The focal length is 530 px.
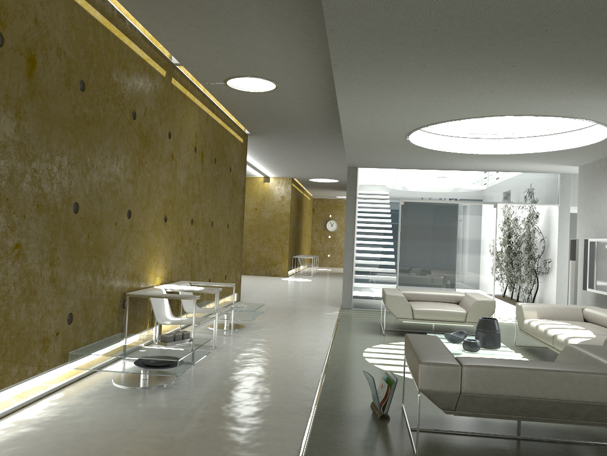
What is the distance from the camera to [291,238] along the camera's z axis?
1812 centimetres

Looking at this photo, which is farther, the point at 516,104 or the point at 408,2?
the point at 516,104

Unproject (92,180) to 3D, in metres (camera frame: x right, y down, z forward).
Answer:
(-1.82, -0.41, 4.53)

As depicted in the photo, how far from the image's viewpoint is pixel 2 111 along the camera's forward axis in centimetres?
337

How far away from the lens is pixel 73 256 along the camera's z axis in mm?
4287

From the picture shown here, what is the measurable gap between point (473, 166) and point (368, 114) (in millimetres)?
4151

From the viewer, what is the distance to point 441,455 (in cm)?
319

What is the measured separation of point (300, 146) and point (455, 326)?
523 centimetres

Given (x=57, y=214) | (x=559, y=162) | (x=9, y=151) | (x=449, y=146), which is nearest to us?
(x=9, y=151)

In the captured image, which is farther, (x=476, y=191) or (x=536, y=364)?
(x=476, y=191)

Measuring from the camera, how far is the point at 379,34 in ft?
11.9

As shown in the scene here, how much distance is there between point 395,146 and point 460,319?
8.63 ft

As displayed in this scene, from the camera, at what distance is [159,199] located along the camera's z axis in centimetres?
607

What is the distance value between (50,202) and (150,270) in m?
2.07

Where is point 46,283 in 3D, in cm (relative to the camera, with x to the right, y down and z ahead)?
(-192, 41, 392)

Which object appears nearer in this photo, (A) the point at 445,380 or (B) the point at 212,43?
(A) the point at 445,380

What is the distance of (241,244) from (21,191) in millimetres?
6851

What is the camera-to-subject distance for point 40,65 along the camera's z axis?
3.75 m

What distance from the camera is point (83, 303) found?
176 inches

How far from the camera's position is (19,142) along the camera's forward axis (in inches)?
140

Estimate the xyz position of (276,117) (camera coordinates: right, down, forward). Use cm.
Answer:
(-45, -186, 883)

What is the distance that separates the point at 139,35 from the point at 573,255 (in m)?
7.03

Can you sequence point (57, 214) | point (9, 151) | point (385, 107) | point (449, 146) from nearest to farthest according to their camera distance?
point (9, 151) → point (57, 214) → point (385, 107) → point (449, 146)
